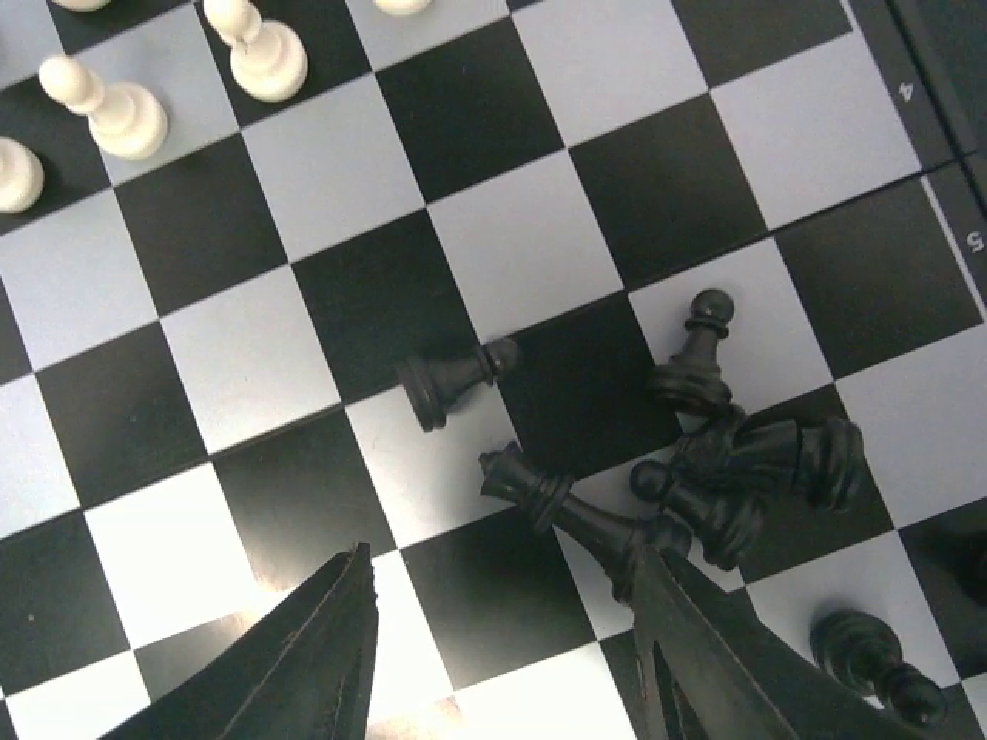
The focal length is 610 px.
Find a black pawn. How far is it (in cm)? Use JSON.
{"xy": [437, 384], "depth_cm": 11.4}
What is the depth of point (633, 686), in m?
0.121
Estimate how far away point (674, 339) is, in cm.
12.2
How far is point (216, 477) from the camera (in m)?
0.128
